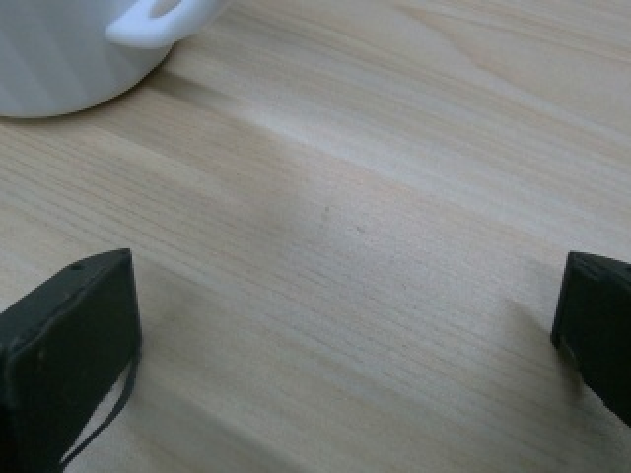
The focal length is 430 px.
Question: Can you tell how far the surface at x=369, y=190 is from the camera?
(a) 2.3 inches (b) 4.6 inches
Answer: b

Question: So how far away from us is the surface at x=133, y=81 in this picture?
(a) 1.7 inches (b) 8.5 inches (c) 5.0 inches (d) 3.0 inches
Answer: c

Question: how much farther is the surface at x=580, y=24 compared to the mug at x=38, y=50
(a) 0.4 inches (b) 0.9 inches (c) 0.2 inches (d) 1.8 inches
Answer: d

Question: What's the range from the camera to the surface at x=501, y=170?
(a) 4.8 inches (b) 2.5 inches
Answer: a

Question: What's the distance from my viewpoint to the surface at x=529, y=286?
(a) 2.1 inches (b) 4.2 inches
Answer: b

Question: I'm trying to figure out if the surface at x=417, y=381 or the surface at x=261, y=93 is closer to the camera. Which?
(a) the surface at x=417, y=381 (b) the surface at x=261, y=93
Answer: a

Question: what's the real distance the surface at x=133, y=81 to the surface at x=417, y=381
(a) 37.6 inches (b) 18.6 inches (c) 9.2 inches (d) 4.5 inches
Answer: d

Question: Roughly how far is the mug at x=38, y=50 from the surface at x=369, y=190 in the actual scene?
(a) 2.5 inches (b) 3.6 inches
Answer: b

